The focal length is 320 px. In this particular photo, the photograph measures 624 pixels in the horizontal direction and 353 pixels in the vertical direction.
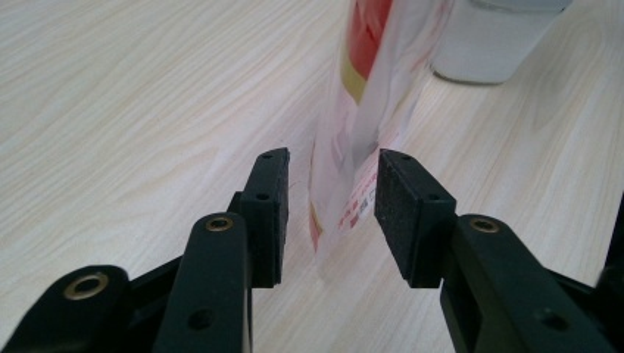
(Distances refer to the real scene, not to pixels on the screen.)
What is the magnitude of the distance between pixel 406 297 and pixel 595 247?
12.5cm

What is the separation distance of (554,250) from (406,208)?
16.8 cm

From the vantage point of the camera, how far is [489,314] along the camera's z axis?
0.056 meters

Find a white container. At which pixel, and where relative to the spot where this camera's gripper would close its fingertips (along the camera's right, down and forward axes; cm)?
[489, 40], offset (11.5, -10.3, 10.9)

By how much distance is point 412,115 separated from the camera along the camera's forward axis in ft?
0.789

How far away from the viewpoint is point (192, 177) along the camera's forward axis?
0.678ft

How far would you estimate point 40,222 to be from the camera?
0.615 feet

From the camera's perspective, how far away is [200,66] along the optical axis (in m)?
0.257

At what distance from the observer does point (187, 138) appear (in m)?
0.221

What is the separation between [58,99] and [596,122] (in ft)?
1.342

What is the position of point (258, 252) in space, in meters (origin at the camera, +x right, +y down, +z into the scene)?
(-0.014, 0.020, 0.083)

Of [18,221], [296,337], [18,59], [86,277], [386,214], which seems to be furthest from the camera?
[18,59]

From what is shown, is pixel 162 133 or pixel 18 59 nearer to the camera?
pixel 162 133

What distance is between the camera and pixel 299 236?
0.191 metres

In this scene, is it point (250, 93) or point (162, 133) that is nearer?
point (162, 133)

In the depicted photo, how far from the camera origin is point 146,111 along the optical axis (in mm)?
233

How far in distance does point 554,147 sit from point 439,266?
21.2cm

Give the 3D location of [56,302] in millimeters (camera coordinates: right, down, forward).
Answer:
(-44, 22, 54)
